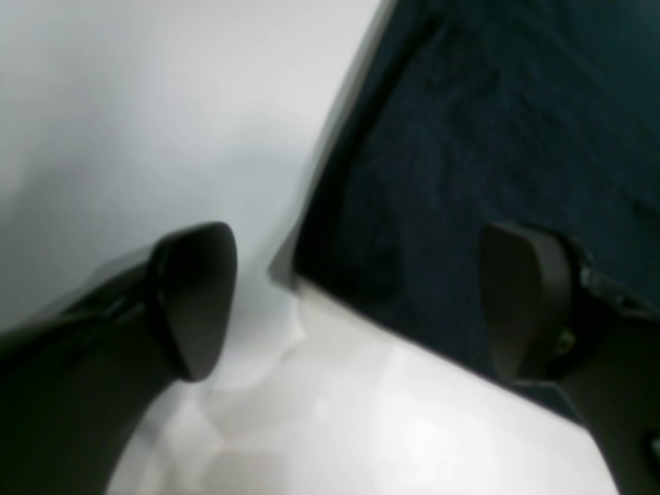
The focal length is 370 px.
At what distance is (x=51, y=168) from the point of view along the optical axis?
5.42 inches

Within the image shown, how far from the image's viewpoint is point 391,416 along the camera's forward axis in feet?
0.480

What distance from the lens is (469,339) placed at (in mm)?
160

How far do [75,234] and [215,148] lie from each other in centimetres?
5.7

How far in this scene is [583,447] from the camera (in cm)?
16.1

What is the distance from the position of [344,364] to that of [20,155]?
13.6cm

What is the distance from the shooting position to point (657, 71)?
227mm

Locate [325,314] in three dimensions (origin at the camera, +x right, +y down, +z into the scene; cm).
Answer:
(-0.1, 2.7, 15.0)

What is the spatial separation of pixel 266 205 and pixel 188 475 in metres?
0.098

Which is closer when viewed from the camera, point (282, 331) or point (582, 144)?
point (282, 331)

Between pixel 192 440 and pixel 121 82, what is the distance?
133mm

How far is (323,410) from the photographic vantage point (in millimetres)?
142

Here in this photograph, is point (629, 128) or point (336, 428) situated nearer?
point (336, 428)

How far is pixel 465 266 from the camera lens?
16.8 centimetres

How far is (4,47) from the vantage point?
14.1 centimetres

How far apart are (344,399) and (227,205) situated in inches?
3.45

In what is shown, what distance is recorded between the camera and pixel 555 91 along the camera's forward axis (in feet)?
0.661

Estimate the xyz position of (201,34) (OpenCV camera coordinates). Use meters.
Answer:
(-0.052, -0.088, 0.159)

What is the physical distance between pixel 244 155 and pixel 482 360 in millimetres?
134

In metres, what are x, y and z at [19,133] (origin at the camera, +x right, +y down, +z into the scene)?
(-0.106, -0.039, 0.137)
